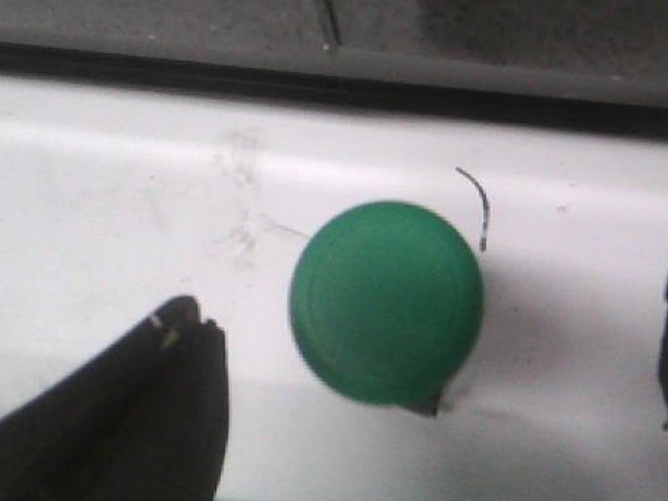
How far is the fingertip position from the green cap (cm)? 2.3 cm
